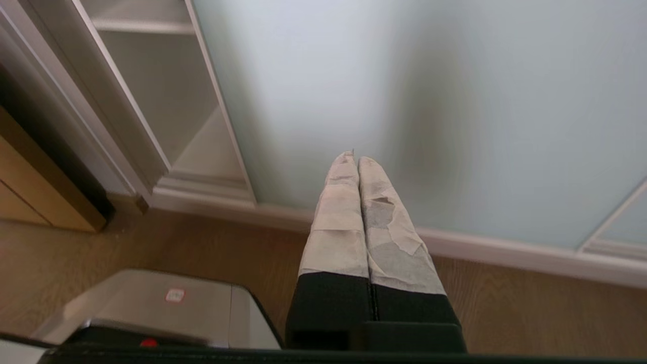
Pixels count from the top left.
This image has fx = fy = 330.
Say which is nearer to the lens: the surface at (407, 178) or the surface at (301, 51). The surface at (301, 51).
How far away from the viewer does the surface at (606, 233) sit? Around 73 centimeters.
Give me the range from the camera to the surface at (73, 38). Around 70 centimeters.
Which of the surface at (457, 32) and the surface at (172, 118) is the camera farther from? The surface at (172, 118).
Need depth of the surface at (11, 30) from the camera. Around 63 centimeters.
